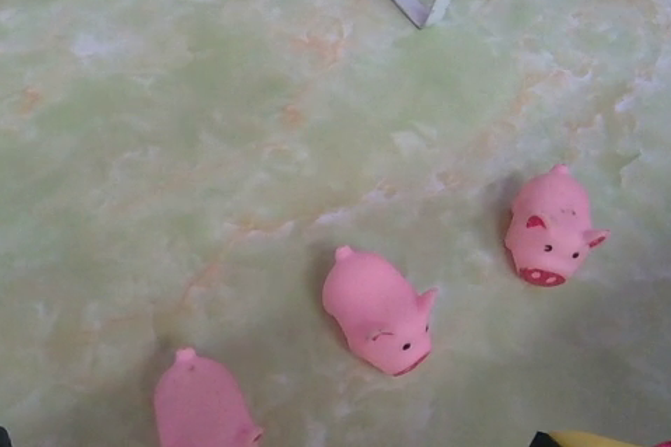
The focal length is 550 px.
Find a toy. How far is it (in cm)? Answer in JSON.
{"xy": [380, 313], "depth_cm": 19.3}
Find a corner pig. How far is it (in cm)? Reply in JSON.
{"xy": [551, 237], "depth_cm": 21.4}
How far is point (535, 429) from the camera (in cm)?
20.4
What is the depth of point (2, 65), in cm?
26.2
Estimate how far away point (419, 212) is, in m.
0.244
